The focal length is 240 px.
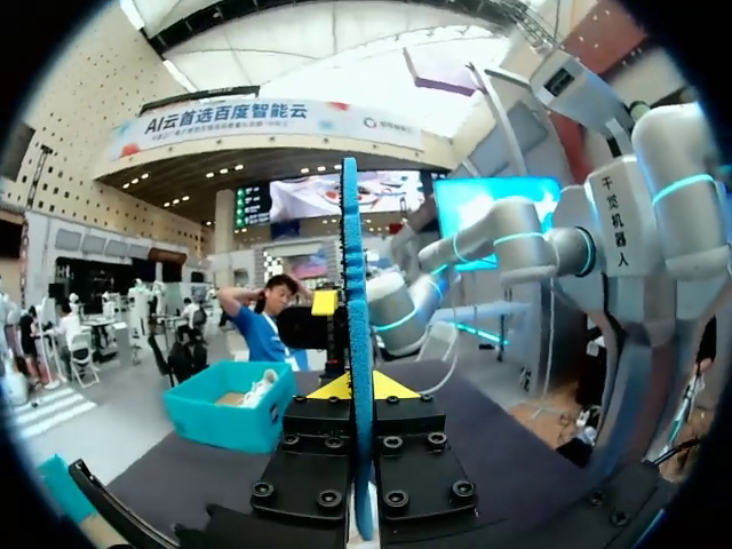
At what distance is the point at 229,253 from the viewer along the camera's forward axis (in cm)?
654.7

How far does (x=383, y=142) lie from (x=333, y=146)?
4.345 feet

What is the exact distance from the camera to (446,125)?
5196mm

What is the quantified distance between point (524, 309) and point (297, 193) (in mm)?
6284

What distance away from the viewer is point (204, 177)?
18.112 ft

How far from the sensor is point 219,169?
5429 millimetres

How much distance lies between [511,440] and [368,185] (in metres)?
6.783

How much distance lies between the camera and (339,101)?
5.119 m

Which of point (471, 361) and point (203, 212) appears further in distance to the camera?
point (203, 212)

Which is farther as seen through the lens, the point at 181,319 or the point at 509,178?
the point at 181,319

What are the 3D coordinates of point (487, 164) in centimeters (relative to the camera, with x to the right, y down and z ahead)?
(191.7, -179.1, 307.1)

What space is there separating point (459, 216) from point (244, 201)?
677.9 centimetres

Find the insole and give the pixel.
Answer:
(356, 344)

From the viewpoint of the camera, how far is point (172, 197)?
5.711 m

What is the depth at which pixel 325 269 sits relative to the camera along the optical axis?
671.3 cm

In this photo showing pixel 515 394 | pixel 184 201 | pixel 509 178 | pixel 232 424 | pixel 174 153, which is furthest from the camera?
pixel 184 201

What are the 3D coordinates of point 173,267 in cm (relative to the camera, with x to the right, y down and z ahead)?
(-565.7, -39.2, 557.2)

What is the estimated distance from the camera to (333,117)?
524.3 centimetres
